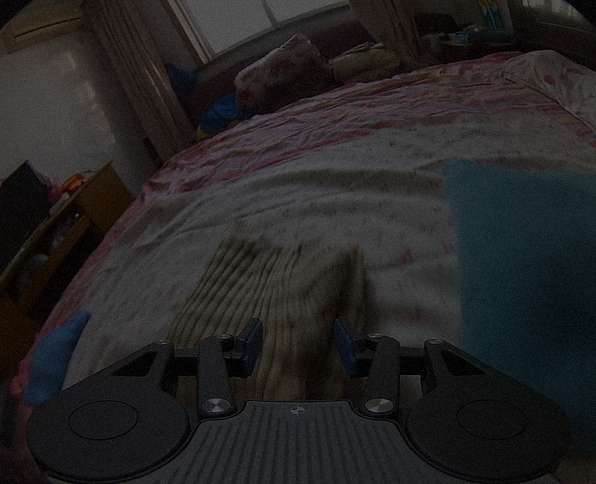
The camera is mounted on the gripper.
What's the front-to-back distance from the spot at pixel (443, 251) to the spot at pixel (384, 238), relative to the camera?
0.050 m
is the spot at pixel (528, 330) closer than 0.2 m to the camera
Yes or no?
Yes
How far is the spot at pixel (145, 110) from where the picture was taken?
1.884 m
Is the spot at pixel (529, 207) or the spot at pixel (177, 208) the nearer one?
The spot at pixel (529, 207)
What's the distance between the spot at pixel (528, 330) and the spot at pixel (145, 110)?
2.623 m
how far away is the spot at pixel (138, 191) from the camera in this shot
2.099 m
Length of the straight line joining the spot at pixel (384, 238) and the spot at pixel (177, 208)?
0.532 m
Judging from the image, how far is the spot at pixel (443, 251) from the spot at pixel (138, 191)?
2.468 m
